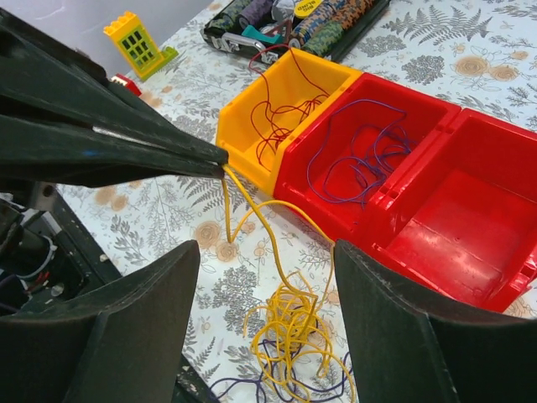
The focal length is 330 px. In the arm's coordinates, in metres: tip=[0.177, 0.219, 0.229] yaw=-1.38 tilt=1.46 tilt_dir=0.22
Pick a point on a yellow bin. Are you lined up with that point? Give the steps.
Yellow bin: at (237, 136)
Going straight down, the gripper lands at: (332, 340)
Offset right in the image ≈ -0.096 m
Offset up in the image ≈ 0.261 m
Image right, in the arm's axes = (cos(yaw), sin(yaw)) = (cos(-1.38), sin(-1.38)) = (0.190, -0.982)
Image up, in the arm's axes = (-sin(yaw), cos(yaw)) = (0.982, 0.190)
Move = offset right × image right + offset up × image up = -0.096 × (0.190, -0.982) + 0.261 × (0.982, 0.190) = (0.238, 0.144) m
Goal = tip + move = (0.177, 0.219) + (0.238, 0.144) = (0.415, 0.363) m
Length of the move = √(0.238² + 0.144²) = 0.278 m
Lined up (within 0.02 m)? 0.278 ≥ 0.02, so no
